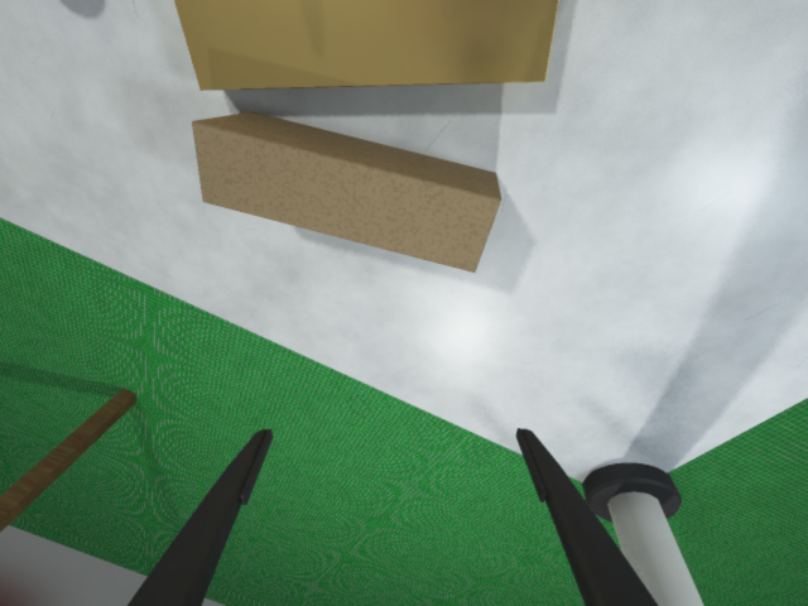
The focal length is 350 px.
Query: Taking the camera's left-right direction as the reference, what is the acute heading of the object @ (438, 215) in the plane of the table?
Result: about 11 degrees
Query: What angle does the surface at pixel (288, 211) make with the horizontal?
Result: about 0 degrees
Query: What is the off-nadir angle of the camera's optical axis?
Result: about 34 degrees
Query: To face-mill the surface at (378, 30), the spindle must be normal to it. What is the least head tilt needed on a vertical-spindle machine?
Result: about 0 degrees
